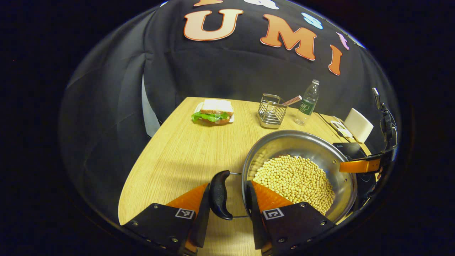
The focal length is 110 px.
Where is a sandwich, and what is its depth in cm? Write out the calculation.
Location: (215, 113)
Opposite edges: (200, 110), (233, 112)
Apparent size = sqrt((233 - 200)^2 + (112 - 110)^2) = 33 px
True size: about 10.6 cm
Distance = focal length * true size / apparent size = 110 * 10.6 / 33 = 35.3 cm
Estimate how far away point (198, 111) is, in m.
0.359
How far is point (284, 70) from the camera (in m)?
0.511
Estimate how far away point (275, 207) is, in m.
0.072
